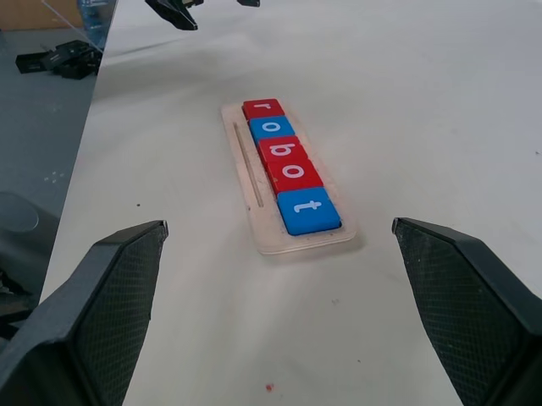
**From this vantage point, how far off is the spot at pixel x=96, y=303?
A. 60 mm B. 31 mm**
A. 60 mm

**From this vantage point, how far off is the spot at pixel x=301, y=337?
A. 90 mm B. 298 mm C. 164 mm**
C. 164 mm

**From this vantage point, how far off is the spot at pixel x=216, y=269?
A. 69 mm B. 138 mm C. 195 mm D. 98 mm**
C. 195 mm

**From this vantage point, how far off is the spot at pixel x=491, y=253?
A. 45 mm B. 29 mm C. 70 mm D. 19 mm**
C. 70 mm

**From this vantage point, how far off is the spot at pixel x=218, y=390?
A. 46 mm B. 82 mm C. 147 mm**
C. 147 mm

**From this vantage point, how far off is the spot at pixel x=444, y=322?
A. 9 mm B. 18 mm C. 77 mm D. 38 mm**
C. 77 mm

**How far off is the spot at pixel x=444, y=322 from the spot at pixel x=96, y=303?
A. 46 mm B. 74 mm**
B. 74 mm

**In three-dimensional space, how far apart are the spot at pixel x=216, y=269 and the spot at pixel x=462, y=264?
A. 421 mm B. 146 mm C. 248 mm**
B. 146 mm

